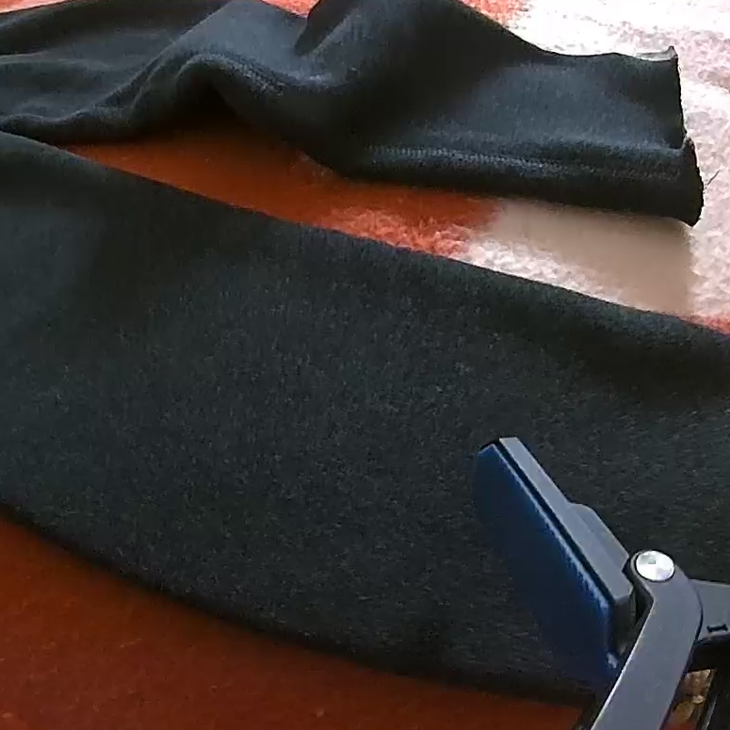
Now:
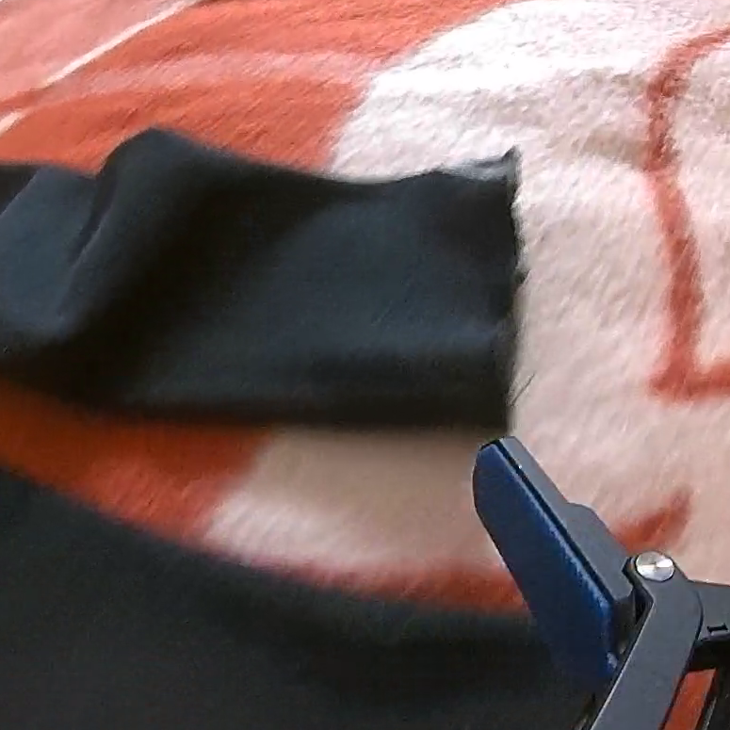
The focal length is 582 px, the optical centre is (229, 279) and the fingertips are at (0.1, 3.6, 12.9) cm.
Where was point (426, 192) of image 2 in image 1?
[605, 66]
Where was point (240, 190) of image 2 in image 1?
[461, 28]
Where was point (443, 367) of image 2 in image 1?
[648, 163]
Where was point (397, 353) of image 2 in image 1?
[611, 151]
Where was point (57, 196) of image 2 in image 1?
[268, 13]
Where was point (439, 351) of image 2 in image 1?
[643, 154]
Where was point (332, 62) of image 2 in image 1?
out of view
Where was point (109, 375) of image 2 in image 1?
[359, 137]
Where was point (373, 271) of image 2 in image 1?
[572, 106]
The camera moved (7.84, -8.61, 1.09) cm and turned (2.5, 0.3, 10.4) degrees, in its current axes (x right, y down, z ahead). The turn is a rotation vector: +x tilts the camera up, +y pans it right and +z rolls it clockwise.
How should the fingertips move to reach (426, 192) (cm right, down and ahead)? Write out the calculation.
Same point in image 1: (605, 66)
Lens distortion: too large to triangulate
Estimated depth: about 20.8 cm
Right of the camera: about 7.4 cm
Down from the camera: about -3.3 cm
From the fingertips = (right, down, depth) - fingertips = (7.4, -3.3, 20.8) - (0.1, 3.6, 12.9) = (7.3, -6.9, 7.9) cm
Would the fingertips close on that exact spot? no
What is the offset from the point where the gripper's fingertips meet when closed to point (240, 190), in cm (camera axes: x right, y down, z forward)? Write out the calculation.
Same point in image 1: (461, 28)
Lens distortion: too large to triangulate
Estimated depth: about 21.9 cm
Right of the camera = (x - centre x) * depth / focal length = (240 - 229) * 21.9 / 582 = 0.4 cm
Down from the camera = (y - centre y) * depth / focal length = (190 - 279) * 21.9 / 582 = -3.3 cm
From the fingertips = (right, down, depth) - fingertips = (0.4, -3.3, 21.9) - (0.1, 3.6, 12.9) = (0.3, -6.9, 9.0) cm
Would the fingertips close on that exact spot? no
